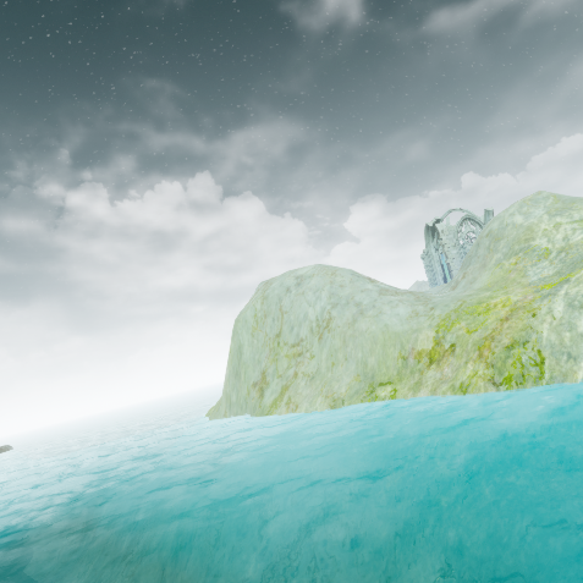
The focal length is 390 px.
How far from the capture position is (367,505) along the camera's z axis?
11.4m

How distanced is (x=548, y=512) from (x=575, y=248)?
10676 millimetres

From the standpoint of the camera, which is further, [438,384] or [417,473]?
[438,384]

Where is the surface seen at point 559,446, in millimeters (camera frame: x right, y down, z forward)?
(6743, 3923, 8996)

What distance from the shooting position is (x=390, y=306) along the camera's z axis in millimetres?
18630

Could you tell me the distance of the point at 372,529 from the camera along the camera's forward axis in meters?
10.7

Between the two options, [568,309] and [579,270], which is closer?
[568,309]

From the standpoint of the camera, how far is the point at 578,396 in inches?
376

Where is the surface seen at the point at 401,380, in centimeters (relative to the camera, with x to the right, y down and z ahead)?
(445, 365, 1513)

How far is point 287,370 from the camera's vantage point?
2097cm

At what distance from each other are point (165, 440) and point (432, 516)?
3601cm

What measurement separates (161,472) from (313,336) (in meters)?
12.9

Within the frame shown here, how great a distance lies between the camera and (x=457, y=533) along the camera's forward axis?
8.91 m

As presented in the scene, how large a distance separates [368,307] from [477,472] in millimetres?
10276

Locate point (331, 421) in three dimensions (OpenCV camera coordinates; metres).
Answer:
(1.71, 5.46, 15.75)

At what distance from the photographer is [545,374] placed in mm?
10488

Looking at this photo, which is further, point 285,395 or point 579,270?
point 285,395

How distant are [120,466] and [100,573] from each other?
45.0 feet

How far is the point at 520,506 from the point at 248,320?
63.1 feet

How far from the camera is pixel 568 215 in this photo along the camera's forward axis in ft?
54.1

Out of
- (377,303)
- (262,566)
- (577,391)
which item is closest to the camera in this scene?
(577,391)

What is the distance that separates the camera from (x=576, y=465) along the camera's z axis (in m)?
8.38

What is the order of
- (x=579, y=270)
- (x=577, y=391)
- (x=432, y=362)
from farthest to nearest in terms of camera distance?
(x=432, y=362), (x=579, y=270), (x=577, y=391)
